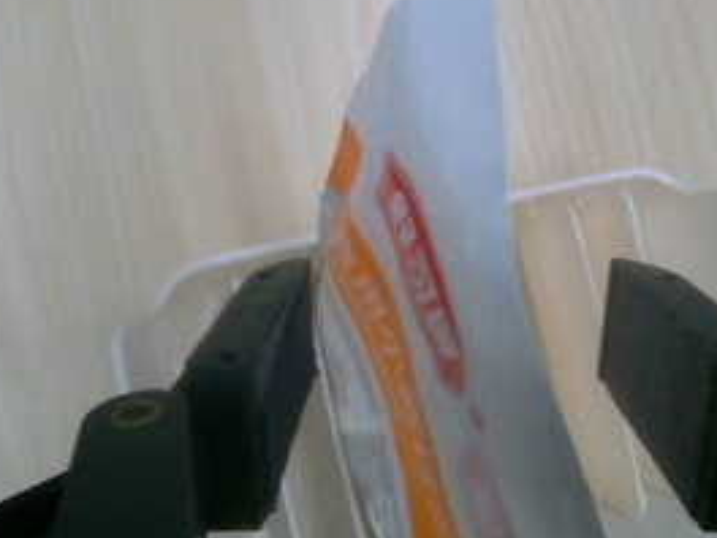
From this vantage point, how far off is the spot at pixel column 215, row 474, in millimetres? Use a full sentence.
The spot at pixel column 215, row 474 sits 75 mm from the camera.

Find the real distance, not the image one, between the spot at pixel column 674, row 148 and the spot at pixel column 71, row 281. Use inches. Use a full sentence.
The distance separating the spot at pixel column 674, row 148 and the spot at pixel column 71, row 281 is roughly 12.0 in.

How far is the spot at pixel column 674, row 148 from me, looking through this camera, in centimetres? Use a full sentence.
The camera sees the spot at pixel column 674, row 148 at a depth of 29.5 cm.

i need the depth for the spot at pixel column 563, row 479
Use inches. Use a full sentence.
From the lens, the spot at pixel column 563, row 479 is about 3.4 in away.

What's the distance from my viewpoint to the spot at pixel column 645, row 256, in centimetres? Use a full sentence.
The z-distance from the camera to the spot at pixel column 645, row 256 is 28.5 cm.

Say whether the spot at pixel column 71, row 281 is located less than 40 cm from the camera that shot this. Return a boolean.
true

